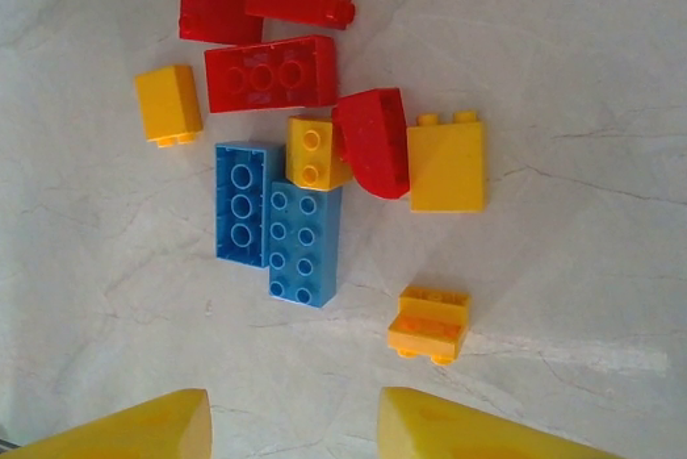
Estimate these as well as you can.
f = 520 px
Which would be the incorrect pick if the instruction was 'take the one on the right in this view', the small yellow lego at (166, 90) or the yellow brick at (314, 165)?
the small yellow lego
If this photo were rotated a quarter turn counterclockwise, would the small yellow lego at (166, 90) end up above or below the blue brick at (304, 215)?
below
